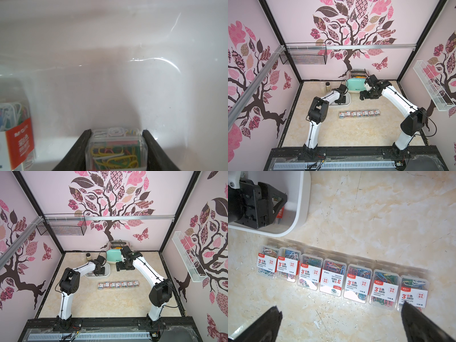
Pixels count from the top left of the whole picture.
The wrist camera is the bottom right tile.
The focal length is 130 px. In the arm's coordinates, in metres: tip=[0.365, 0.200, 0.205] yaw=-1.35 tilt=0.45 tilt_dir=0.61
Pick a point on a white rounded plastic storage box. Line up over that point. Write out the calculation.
White rounded plastic storage box: pixel (305, 190)
Spot straight below the gripper: (357, 261)
Gap right in the picture ≈ -0.099 m
Gap up in the picture ≈ 0.135 m
Picture right, in the arm's axes = (cos(yaw), sin(yaw)) = (cos(-1.35), sin(-1.35)) = (0.219, -0.976)
Picture up, in the arm's axes = (-sin(yaw), cos(yaw)) = (0.976, 0.219)
Move = gap right × picture right + gap up × picture up = -0.099 × (0.219, -0.976) + 0.135 × (0.976, 0.219) = (0.110, 0.126) m
Target = tip + move = (0.365, 0.200) + (0.110, 0.126) = (0.475, 0.326) m
Length of the move = √(0.110² + 0.126²) = 0.167 m
Lined up to begin with (within 0.02 m)? 0.167 ≥ 0.02, so no
